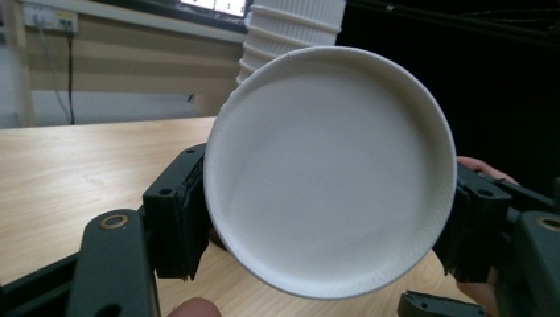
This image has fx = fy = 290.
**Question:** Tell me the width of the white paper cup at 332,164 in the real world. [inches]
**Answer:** ~2.7 in.

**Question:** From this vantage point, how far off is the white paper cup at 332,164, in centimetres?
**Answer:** ~8.3 cm.

